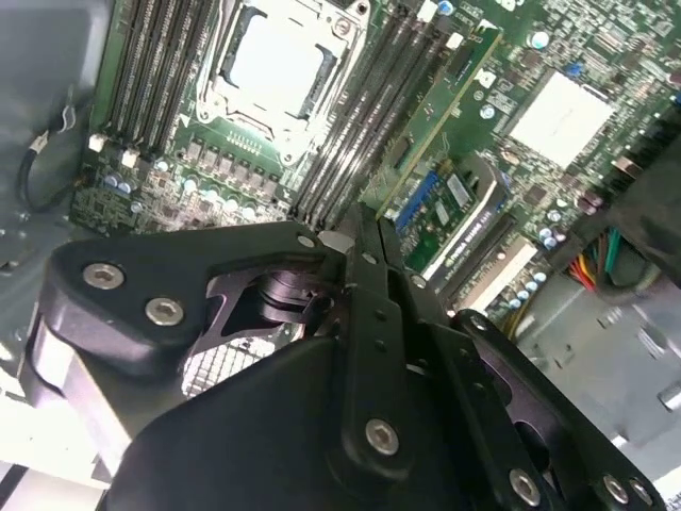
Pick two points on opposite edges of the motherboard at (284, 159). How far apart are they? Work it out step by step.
True span: about 35.3 cm
Edge pixels: (82, 159), (641, 159)
Apparent span = 641 - 82 = 559 px
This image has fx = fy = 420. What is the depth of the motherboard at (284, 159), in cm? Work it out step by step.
Distance from the camera = focal length * true span / apparent span = 420 * 35.3 / 559 = 26.5 cm
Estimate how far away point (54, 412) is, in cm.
7.9
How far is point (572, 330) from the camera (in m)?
0.275
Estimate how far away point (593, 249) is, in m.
0.271
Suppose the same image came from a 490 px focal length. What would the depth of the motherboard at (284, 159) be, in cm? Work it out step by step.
Distance from the camera = focal length * true span / apparent span = 490 * 35.3 / 559 = 30.9 cm
